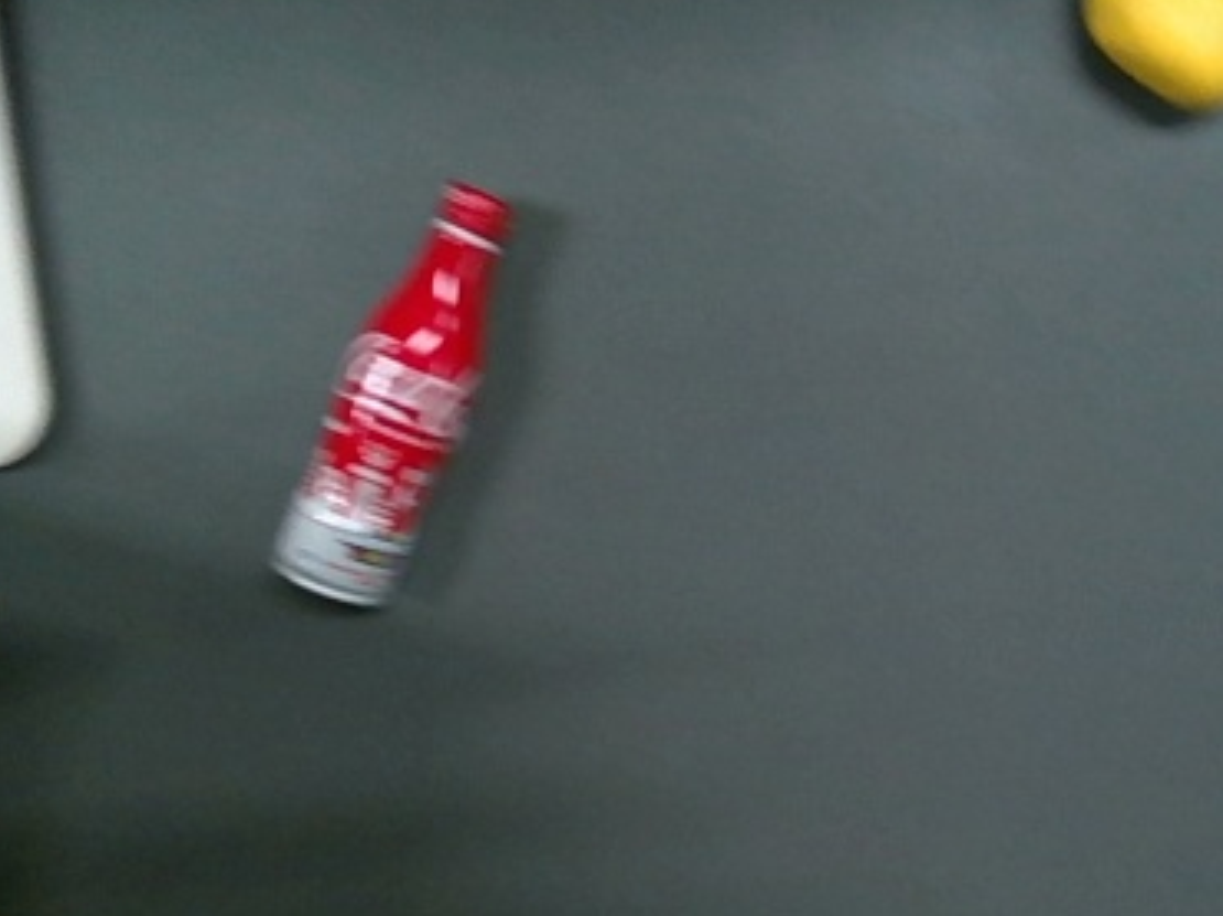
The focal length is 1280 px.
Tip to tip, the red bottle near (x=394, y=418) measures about 190 millimeters.
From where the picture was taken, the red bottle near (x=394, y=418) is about 541 millimeters away.
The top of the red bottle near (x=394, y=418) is 52 millimeters above the table.
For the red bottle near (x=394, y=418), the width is 54 millimeters.
